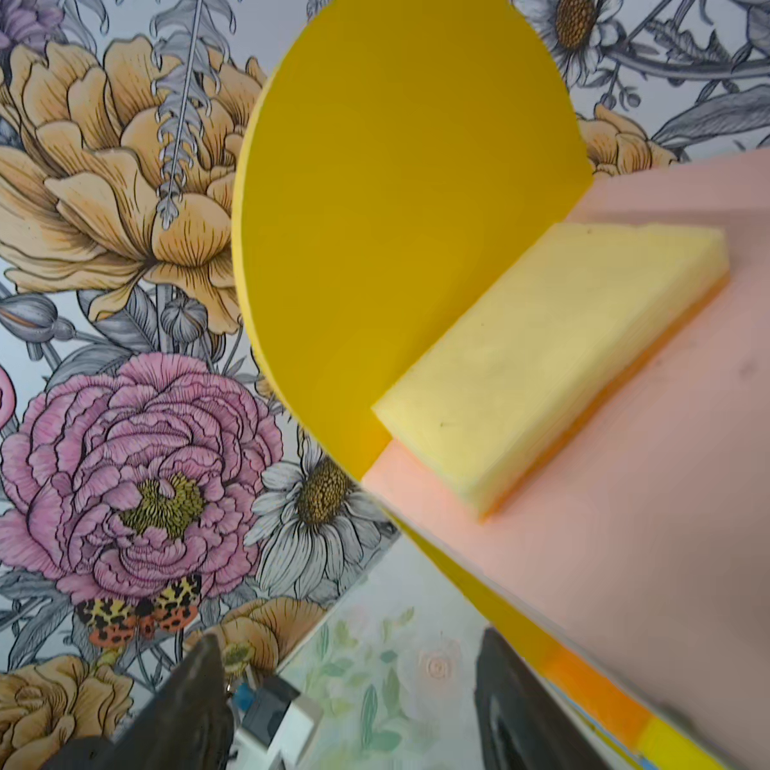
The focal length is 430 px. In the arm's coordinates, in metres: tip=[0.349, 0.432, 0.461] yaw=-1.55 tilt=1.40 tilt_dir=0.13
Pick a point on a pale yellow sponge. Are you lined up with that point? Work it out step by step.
Pale yellow sponge: pixel (606, 287)
Spot straight below the gripper: (433, 718)
Gap right in the picture ≈ 0.096 m
Gap up in the picture ≈ 0.096 m
Picture right, in the arm's axes = (cos(yaw), sin(yaw)) = (cos(-1.55), sin(-1.55)) = (0.021, -1.000)
Picture up, in the arm's axes = (-sin(yaw), cos(yaw)) = (1.000, 0.021)
Move = gap right × picture right + gap up × picture up = 0.096 × (0.021, -1.000) + 0.096 × (1.000, 0.021) = (0.098, -0.094) m
Goal = tip + move = (0.349, 0.432) + (0.098, -0.094) = (0.447, 0.338) m
Length of the move = √(0.098² + (-0.094)²) = 0.136 m
Lined up (within 0.02 m)? 0.136 ≥ 0.02, so no
